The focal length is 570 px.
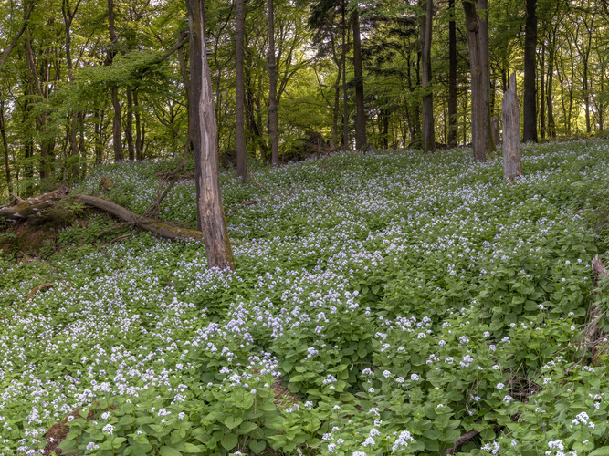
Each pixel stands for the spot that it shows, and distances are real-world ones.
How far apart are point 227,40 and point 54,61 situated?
9797 mm

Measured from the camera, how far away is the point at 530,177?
1302cm

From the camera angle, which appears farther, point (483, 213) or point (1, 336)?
point (483, 213)

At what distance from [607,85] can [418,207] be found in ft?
94.4

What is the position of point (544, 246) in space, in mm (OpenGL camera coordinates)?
(3020, -235, -7214)

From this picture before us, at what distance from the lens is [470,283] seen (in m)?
7.13

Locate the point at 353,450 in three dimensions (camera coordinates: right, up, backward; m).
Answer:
(0.32, -1.46, -3.74)

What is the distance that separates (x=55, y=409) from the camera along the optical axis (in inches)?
215

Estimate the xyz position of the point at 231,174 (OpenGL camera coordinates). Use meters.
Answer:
(-2.80, 2.04, -21.71)

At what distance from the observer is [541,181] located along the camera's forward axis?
1206cm

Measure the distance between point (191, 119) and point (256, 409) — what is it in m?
11.0

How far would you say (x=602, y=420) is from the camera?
385 centimetres

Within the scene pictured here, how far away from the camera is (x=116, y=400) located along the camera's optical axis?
4.86 metres

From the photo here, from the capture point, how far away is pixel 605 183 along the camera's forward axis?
8489 millimetres

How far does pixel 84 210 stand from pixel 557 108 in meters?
43.6

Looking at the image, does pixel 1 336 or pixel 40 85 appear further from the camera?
pixel 40 85

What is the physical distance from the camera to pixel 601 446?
368 cm

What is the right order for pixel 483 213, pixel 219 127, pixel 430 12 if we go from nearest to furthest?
pixel 483 213 < pixel 430 12 < pixel 219 127

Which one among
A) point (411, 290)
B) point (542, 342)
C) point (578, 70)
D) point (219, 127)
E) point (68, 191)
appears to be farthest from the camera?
point (578, 70)

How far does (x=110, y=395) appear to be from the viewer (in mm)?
5278

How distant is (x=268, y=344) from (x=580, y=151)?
1367 cm

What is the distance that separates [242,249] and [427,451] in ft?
25.6
